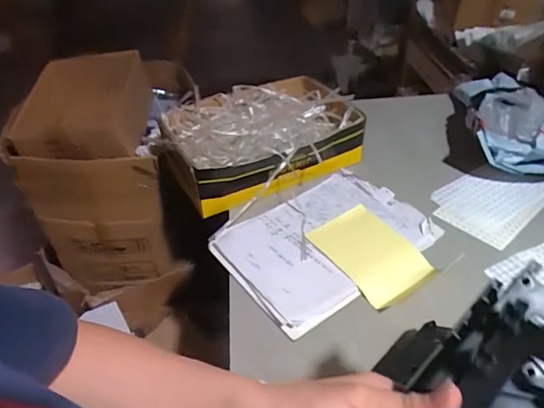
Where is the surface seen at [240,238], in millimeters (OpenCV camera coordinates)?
(-54, 58, 735)

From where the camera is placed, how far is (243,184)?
77.5 centimetres

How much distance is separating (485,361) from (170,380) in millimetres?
227

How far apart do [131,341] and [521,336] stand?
11.73 inches

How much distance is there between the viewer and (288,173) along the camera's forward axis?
2.672 feet

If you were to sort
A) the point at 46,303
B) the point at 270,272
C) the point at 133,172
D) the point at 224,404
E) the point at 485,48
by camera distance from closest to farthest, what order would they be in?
1. the point at 224,404
2. the point at 46,303
3. the point at 270,272
4. the point at 133,172
5. the point at 485,48

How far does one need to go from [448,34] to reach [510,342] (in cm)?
130.1

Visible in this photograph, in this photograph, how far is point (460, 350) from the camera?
28.5 centimetres

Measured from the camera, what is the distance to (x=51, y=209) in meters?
1.017

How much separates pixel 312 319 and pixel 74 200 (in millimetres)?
660

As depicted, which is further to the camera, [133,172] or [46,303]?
[133,172]

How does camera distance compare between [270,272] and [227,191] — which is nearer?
[270,272]

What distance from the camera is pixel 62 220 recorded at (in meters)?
1.027

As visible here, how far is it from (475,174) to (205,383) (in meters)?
0.714

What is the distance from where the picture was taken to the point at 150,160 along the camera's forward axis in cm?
92.4

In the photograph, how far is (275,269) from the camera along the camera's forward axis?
2.202 feet

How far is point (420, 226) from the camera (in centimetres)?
72.6

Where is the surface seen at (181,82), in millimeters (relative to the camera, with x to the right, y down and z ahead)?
(-264, -356, 1279)

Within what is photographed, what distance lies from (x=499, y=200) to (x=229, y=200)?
19.17 inches

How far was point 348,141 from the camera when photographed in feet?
2.722

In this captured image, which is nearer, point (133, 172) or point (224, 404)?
point (224, 404)

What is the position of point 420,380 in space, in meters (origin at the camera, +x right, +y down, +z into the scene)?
(0.100, 0.118, 0.294)

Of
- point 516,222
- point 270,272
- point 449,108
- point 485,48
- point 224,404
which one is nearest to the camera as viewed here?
point 224,404
